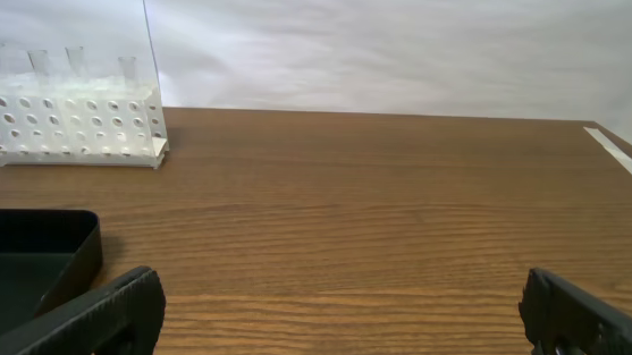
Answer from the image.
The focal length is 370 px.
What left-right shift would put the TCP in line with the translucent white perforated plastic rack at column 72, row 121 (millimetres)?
Just about 319 mm left.

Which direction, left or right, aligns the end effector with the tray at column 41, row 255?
My answer: left.

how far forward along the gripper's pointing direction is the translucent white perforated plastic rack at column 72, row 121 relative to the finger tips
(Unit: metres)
0.28 m from the fingertips.

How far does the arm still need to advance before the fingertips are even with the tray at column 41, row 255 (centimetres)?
14 cm ahead.

